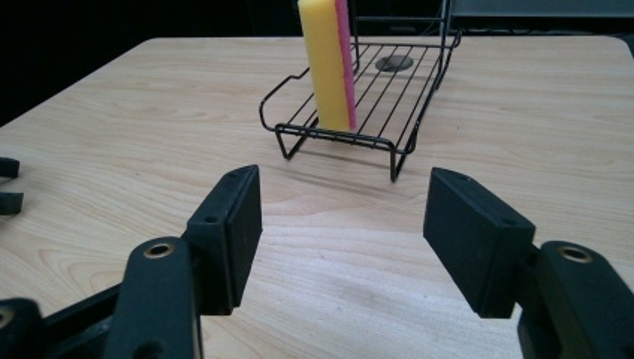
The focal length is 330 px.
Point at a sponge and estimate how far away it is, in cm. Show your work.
Pixel: (334, 56)
Edge pixels: (310, 67), (350, 63)
Size in pixels = √((350 - 310)² + (67 - 63)²) = 40 px
True size ≈ 3.0 cm
Distance = focal length × true size / size in pixels = 330 × 3.0 / 40 = 24.8 cm
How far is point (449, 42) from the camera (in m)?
0.44
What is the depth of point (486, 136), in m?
0.30
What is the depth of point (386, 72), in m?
0.42
